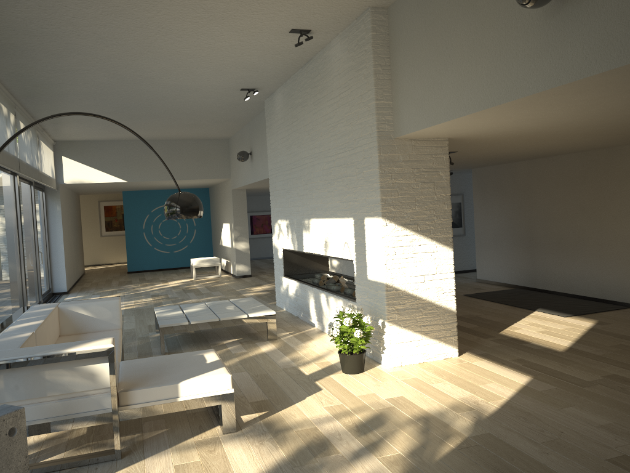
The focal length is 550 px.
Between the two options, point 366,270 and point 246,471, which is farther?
point 366,270

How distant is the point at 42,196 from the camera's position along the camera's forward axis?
34.8 feet

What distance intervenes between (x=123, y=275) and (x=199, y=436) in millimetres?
11482

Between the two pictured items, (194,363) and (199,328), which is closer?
(194,363)

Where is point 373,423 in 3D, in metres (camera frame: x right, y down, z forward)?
(0.37, 1.24, 3.48)

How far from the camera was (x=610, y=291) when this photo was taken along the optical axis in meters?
6.83

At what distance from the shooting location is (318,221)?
6.13 meters

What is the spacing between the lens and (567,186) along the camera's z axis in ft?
24.2

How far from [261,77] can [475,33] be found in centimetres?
370

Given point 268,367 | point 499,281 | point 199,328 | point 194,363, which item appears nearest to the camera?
point 194,363

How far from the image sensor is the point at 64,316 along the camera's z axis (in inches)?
195

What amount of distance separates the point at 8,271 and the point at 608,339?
6.54 meters

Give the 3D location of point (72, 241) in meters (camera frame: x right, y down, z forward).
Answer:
(-5.58, 0.28, 12.54)

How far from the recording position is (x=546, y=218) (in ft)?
25.6

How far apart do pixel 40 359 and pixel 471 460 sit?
7.90 feet

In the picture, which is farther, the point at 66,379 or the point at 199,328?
the point at 199,328

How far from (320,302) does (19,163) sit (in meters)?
4.51

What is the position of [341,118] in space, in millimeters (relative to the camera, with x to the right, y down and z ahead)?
(259, -1074, 5288)

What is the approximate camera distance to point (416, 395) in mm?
3948

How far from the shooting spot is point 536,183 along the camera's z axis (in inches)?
313

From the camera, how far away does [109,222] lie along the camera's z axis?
58.9ft

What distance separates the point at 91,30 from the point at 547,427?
4672 mm

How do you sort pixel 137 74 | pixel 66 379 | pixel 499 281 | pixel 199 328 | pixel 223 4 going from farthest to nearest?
pixel 499 281, pixel 137 74, pixel 199 328, pixel 223 4, pixel 66 379
